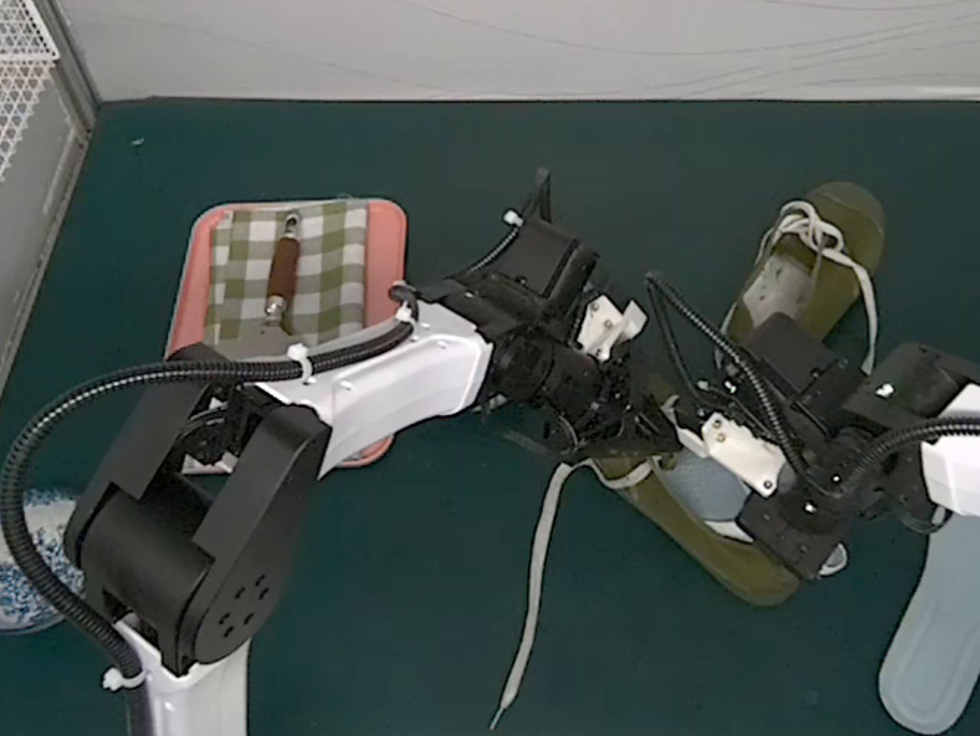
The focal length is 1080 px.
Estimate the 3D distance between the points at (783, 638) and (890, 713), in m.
0.094
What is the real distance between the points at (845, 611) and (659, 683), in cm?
16.3
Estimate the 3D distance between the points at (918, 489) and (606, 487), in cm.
36.2
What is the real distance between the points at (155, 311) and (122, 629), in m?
0.555
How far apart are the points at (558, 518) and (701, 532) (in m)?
0.132
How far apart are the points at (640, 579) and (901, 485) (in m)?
0.354
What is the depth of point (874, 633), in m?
0.856
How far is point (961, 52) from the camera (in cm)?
120.6
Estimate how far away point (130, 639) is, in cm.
53.3
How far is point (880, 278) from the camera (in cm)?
107.2
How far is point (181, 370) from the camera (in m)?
0.527
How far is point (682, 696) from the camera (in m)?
0.827
